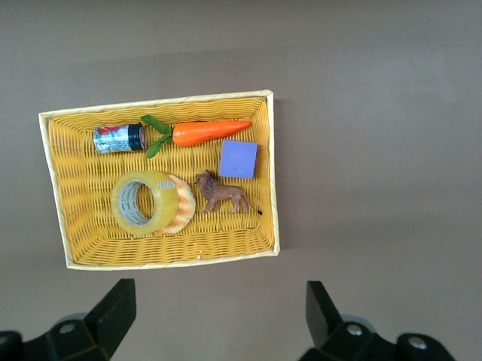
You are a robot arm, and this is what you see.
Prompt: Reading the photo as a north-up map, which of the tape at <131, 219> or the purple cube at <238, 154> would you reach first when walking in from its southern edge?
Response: the tape

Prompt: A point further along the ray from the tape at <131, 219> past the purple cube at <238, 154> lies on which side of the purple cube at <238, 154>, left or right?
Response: right

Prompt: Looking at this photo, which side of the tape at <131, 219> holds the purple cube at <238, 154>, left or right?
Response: right

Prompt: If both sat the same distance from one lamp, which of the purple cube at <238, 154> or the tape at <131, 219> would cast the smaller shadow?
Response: the purple cube

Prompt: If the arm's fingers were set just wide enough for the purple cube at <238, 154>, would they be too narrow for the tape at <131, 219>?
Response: yes

